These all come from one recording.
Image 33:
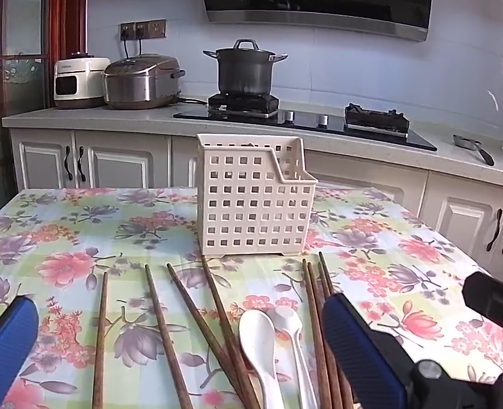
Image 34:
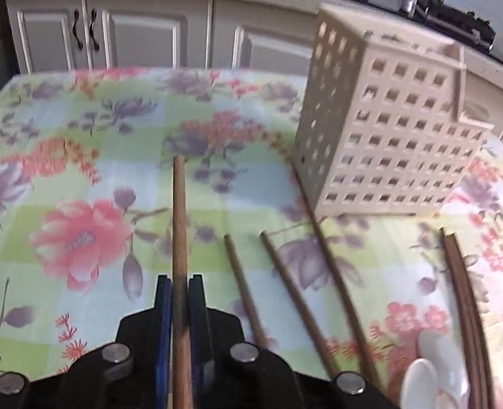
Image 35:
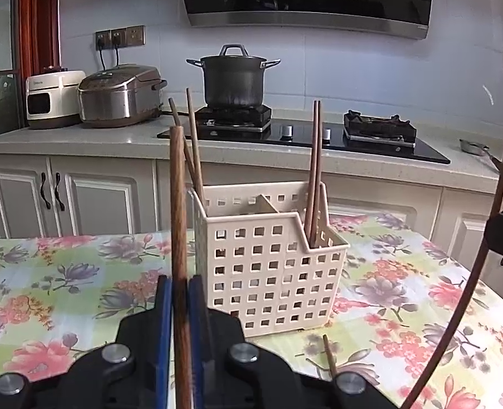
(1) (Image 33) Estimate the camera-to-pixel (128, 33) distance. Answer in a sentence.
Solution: The distance from the camera to pixel (128, 33) is 57.9 in.
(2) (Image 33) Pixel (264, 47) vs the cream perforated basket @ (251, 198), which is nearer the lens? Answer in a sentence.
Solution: From the camera's viewpoint, the closer of pixel (264, 47) and the cream perforated basket @ (251, 198) is the cream perforated basket @ (251, 198).
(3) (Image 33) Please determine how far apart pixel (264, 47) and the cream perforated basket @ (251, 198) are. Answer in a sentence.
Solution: Measured point to point, pixel (264, 47) and the cream perforated basket @ (251, 198) are 45.7 in apart.
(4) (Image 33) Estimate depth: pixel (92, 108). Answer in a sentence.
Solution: The distance between the lens and pixel (92, 108) is 51.3 in.
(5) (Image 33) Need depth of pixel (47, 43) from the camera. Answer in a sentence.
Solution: Pixel (47, 43) lies at roughly 55.1 in from the camera.
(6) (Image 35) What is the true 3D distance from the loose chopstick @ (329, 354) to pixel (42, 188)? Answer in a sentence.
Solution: The loose chopstick @ (329, 354) and pixel (42, 188) sit about 40.6 in from each other.
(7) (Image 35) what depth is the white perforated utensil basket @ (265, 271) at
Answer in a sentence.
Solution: The white perforated utensil basket @ (265, 271) has a depth from the camera of 12.5 in.
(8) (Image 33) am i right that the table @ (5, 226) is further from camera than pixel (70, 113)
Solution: no
